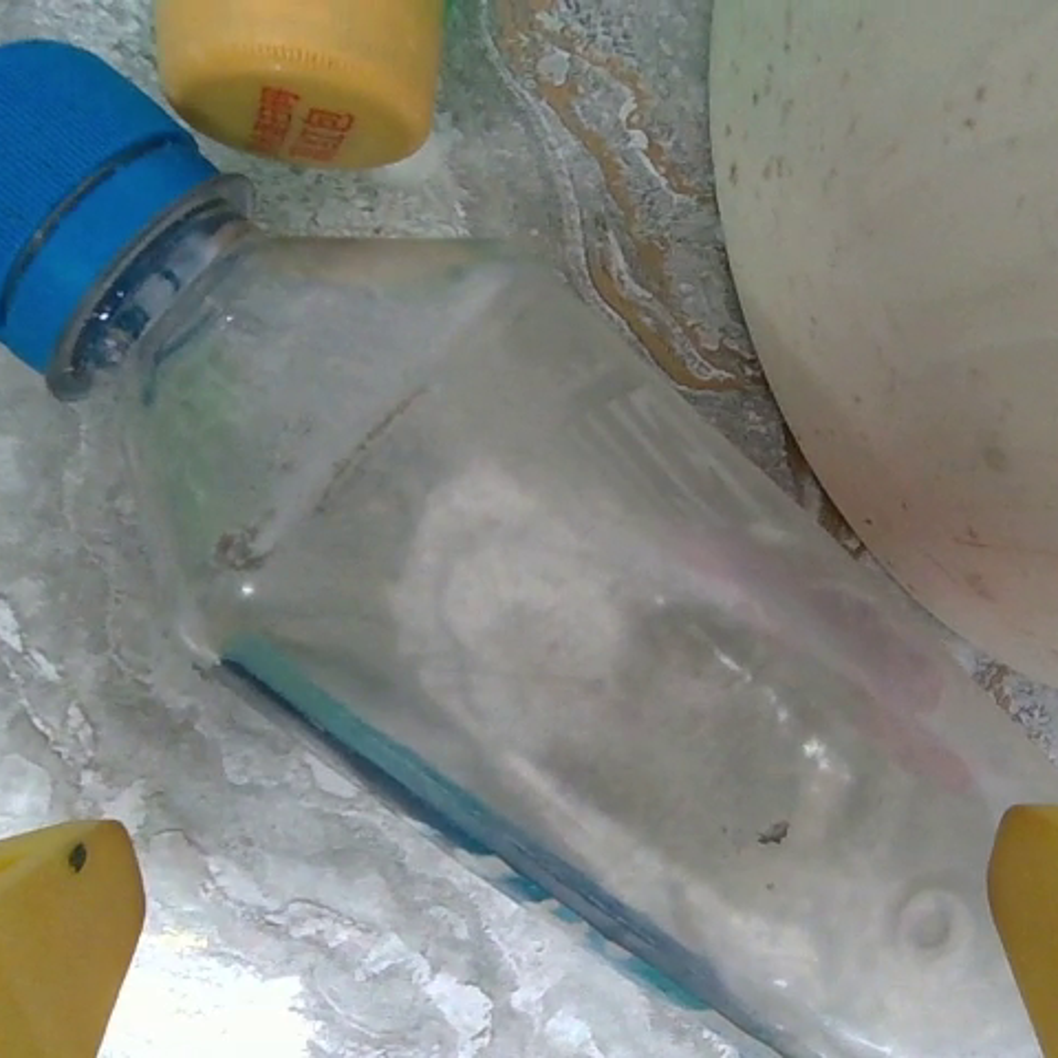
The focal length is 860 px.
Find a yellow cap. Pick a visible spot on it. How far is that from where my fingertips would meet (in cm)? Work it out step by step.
Where the fingertips would meet: pixel (565, 855), depth ~ 9.3 cm
Yellow cap: pixel (305, 82), depth ~ 8.8 cm
Forward = object depth - fingertip depth = 8.8 - 9.3 = -0.5 cm
Right of the fingertips ~ -2.7 cm
Down from the fingertips ~ -8.1 cm
Total distance = sqrt(forward**2 + right**2 + down**2) = sqrt((-0.5)**2 + (-2.7)**2 + (-8.1)**2) = 8.6 cm
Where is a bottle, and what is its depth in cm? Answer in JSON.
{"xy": [444, 523], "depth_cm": 8.0}
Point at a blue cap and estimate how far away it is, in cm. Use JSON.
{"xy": [31, 166], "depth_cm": 7.9}
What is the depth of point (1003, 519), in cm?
11.4
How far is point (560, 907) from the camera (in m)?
0.090
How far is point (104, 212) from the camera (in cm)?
8.1
